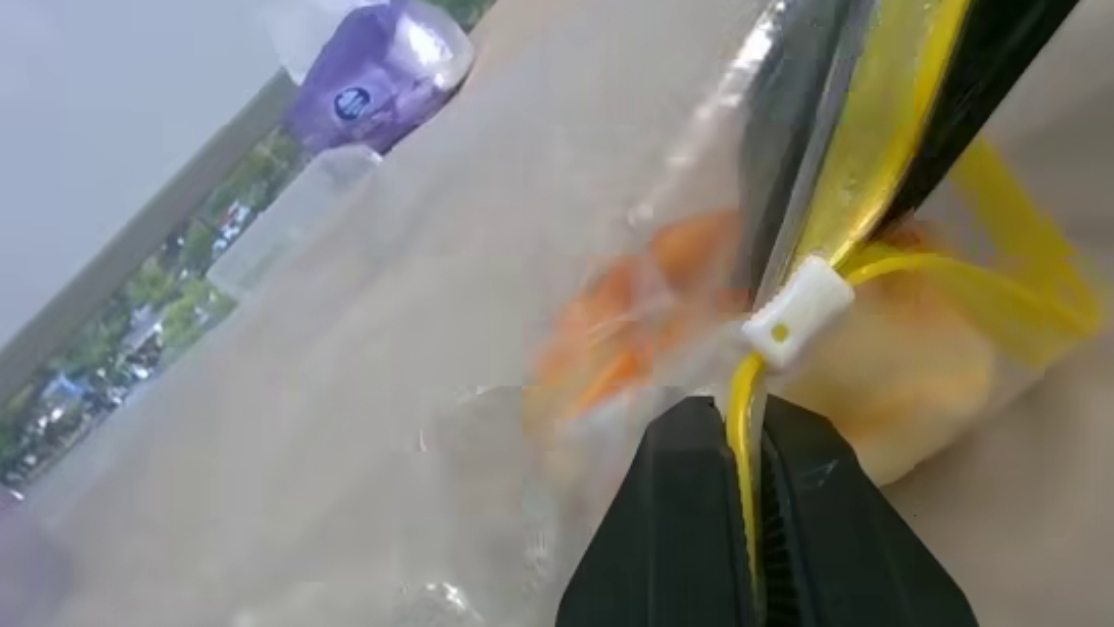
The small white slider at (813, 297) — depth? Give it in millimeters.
about 88 millimeters
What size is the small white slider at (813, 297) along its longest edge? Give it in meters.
about 0.012 meters
